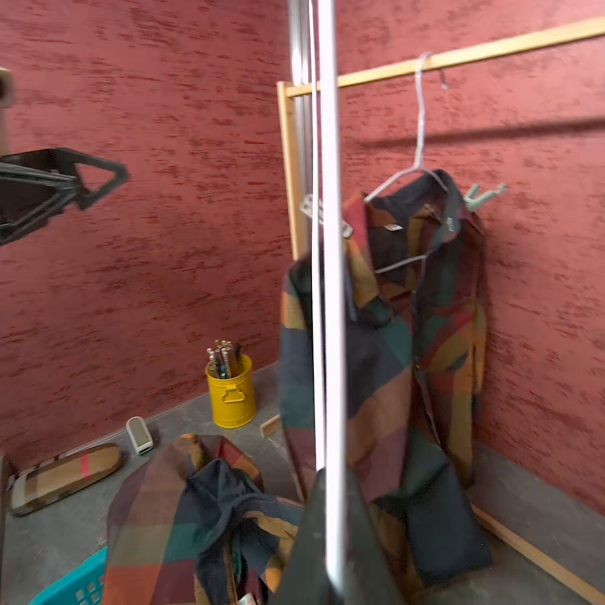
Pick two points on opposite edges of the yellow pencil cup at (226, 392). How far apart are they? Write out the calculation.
True size ~ 8.6 cm
Edges: (210, 396), (254, 388)
Size in pixels = sqrt((254 - 210)**2 + (396 - 388)**2) = 45 px
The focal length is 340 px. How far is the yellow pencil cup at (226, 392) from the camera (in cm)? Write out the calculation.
Distance = focal length * true size / size in pixels = 340 * 8.6 / 45 = 65.0 cm
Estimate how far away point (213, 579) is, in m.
0.320
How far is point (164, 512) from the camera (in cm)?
38.8
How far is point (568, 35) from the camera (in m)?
0.294
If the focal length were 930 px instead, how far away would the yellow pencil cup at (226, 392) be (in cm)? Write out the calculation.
Distance = focal length * true size / size in pixels = 930 * 8.6 / 45 = 177.7 cm
